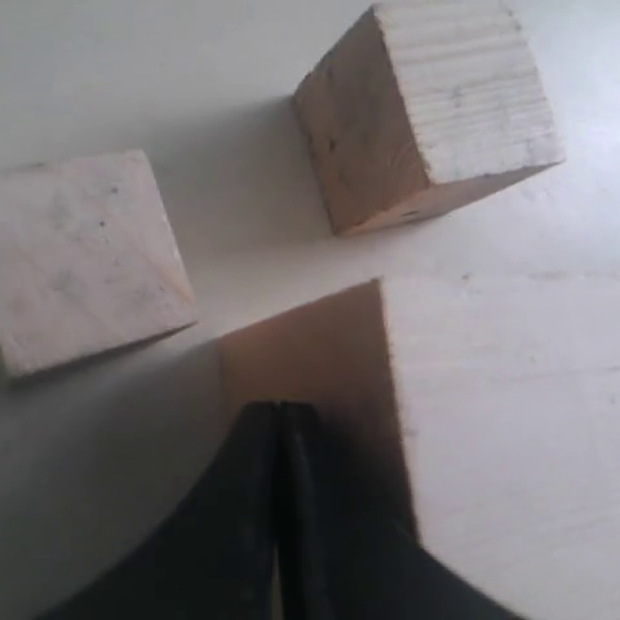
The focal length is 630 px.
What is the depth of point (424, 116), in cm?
15.7
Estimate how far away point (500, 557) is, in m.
0.091
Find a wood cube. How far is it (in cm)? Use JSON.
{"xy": [424, 110], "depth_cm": 15.8}
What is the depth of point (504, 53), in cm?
17.4
